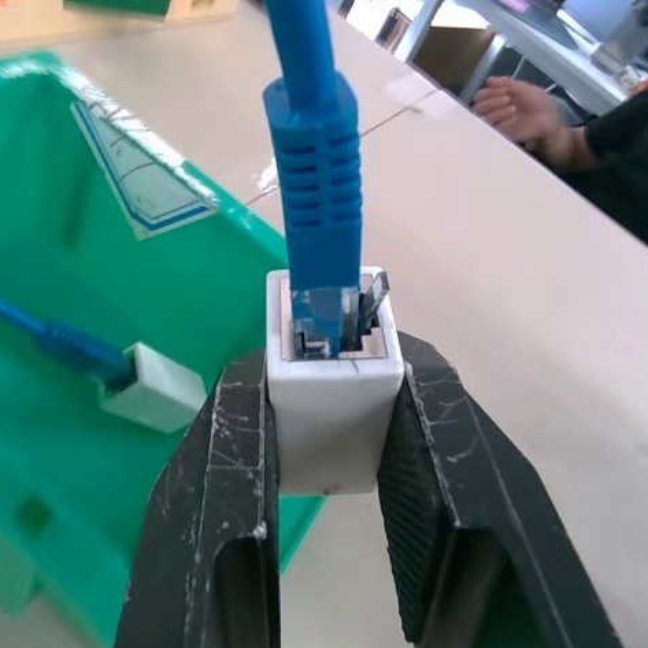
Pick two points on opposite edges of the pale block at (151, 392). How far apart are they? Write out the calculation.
Actual size ≈ 2.5 cm
Edge pixels: (135, 423), (170, 359)
Size in the image = √((170 − 135)² + (423 − 359)²) = 73 px
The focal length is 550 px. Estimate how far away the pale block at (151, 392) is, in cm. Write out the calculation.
Distance from the camera = focal length × actual size / size in the image = 550 × 2.5 / 73 = 18.8 cm
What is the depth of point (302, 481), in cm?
8.6
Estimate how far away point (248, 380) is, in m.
0.08
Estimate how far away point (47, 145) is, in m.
0.19
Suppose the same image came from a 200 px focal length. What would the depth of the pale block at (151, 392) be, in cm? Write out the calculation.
Distance from the camera = focal length × actual size / size in the image = 200 × 2.5 / 73 = 6.8 cm
